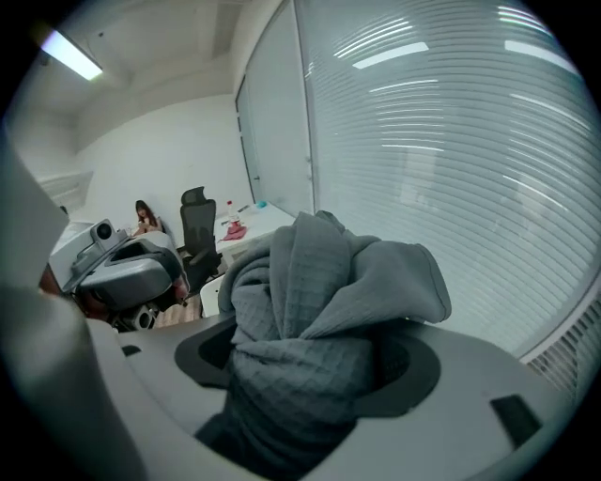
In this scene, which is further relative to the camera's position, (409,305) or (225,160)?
(225,160)

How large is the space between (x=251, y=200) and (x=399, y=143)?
8.472 feet

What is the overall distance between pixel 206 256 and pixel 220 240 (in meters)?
0.284

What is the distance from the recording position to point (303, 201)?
2.961ft

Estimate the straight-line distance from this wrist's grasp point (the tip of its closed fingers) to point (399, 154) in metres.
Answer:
0.483

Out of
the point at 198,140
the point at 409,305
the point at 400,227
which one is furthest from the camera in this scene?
the point at 198,140

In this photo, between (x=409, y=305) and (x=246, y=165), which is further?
(x=246, y=165)

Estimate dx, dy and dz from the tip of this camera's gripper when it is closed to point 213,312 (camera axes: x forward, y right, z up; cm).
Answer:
(17.8, -19.9, -11.6)

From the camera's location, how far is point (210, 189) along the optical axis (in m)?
2.123

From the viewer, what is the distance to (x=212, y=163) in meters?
1.950

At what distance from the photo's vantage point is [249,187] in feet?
7.902

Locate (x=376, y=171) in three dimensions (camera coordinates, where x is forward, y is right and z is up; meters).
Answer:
(0.424, 0.258, 0.238)

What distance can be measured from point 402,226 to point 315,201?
50.3 centimetres

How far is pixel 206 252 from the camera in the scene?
1023 millimetres

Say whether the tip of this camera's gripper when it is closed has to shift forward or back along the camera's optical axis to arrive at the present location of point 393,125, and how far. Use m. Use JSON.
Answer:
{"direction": "forward", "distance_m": 0.194}

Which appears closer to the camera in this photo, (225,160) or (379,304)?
(379,304)

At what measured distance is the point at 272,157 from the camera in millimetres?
1086

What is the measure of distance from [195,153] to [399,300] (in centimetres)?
280.5

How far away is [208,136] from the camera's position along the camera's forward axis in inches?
67.53

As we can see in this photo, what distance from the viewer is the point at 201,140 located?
5.541 feet

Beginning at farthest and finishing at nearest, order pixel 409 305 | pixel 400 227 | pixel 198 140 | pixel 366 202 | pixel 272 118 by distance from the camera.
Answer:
pixel 198 140
pixel 272 118
pixel 366 202
pixel 400 227
pixel 409 305

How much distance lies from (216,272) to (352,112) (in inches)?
58.10

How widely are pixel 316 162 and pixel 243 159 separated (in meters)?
2.065

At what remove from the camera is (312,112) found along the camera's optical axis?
0.539 meters

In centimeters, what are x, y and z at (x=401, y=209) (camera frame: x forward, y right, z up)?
(39.2, 32.2, 10.2)

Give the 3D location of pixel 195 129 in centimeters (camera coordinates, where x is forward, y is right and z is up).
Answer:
(156.1, -163.5, 174.6)

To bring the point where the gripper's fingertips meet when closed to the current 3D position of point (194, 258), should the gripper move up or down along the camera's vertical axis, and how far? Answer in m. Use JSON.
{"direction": "down", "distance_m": 0.087}
